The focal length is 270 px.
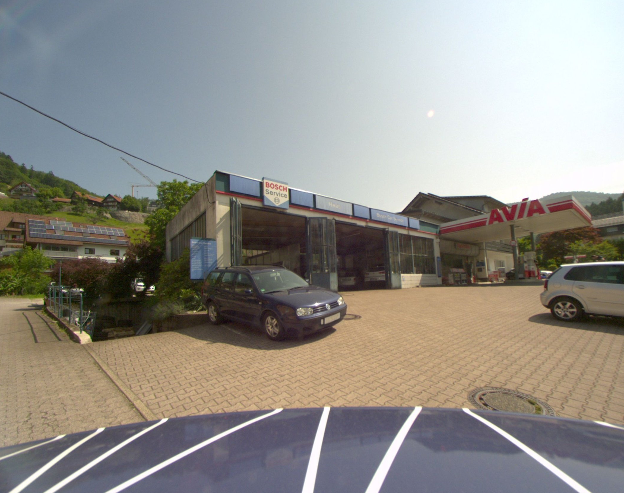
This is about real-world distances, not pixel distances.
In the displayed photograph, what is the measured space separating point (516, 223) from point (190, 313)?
19.9m

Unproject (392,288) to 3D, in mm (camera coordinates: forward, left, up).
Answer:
(16008, -4887, -2534)

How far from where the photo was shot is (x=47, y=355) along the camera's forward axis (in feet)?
18.5

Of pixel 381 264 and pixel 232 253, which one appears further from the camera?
pixel 381 264

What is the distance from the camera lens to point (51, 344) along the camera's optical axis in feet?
21.7

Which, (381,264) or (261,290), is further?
(381,264)

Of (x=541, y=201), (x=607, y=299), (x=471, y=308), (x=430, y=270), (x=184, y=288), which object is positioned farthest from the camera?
(x=430, y=270)

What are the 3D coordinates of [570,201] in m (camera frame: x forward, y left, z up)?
(14.71, -14.58, 2.52)

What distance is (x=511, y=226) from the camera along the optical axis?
18.2m

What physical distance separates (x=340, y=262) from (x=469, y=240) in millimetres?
11995

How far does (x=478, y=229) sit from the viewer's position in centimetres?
1868

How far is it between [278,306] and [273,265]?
35.8 feet

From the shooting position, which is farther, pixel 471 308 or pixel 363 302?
pixel 363 302

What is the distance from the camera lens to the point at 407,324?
6.74 meters

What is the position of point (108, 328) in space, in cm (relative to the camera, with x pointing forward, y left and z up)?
(1478, 1088, -442)

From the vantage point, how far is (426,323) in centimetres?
689

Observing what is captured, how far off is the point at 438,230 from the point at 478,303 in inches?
463

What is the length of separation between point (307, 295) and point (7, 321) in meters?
12.1

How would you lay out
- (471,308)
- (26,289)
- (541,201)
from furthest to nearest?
(26,289)
(541,201)
(471,308)

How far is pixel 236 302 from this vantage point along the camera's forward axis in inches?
239

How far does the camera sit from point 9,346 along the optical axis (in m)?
6.54

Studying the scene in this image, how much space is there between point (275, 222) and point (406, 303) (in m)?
8.54

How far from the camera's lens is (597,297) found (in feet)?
18.6
